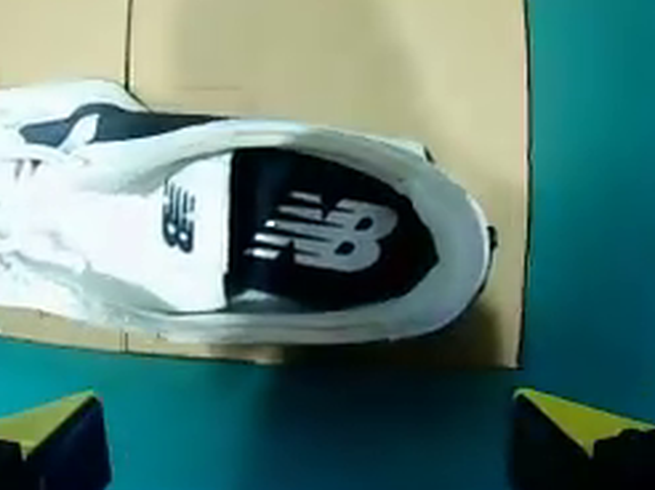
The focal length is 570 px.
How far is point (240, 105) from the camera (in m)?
0.28
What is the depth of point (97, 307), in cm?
18.7
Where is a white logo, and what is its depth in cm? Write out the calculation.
Location: (339, 238)
Endpoints: (266, 223), (380, 241)
Size in pixels = √((380 - 266)² + (241 - 223)²) = 115 px
Real size ≈ 4.7 cm
Depth = focal length × real size / size in pixels = 570 × 4.7 / 115 = 23.3 cm
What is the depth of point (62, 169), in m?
0.19
